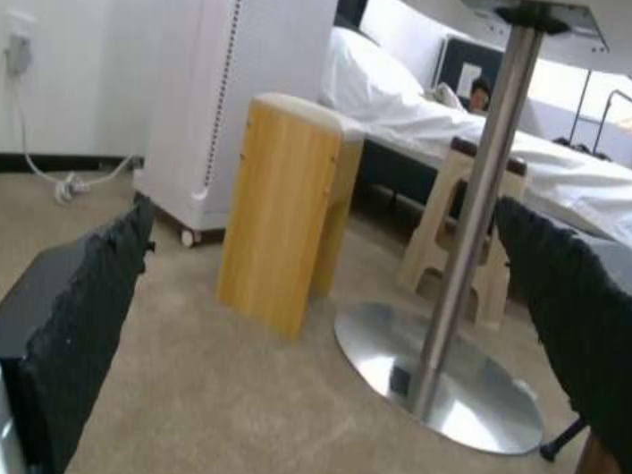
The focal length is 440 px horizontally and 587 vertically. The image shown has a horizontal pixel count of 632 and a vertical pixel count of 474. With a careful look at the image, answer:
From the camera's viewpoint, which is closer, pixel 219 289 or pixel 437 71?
pixel 219 289

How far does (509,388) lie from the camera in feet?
3.994

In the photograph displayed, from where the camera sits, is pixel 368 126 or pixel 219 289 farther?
pixel 368 126

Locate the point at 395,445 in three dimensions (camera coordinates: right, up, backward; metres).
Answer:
(0.156, -0.309, -0.877)

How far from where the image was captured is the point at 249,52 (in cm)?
127.2

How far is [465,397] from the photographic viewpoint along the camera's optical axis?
43.42 inches

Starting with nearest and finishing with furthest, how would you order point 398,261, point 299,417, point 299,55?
point 299,417 < point 299,55 < point 398,261

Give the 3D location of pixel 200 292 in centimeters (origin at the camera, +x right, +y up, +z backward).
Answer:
(-30.0, -10.6, -112.1)

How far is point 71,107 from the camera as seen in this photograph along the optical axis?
149.3 centimetres

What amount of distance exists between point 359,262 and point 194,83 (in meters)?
0.843

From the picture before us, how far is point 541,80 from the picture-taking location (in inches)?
167.97

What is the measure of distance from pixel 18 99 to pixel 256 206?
0.888 metres

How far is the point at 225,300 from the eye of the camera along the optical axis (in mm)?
1111

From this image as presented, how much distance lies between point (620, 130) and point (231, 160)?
14.001ft

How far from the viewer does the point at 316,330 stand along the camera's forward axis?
1.168 metres

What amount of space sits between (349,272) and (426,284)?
34.6cm

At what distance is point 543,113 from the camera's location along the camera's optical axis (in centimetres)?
428.0

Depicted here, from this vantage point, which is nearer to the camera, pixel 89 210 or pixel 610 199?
pixel 89 210

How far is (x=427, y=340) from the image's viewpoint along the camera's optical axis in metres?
1.182

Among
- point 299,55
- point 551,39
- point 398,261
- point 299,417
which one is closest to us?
point 299,417

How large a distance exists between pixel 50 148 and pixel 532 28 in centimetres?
150.8

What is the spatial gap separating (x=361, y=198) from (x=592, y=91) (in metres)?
2.722

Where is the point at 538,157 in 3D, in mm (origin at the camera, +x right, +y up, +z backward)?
(964, 259, -1923)
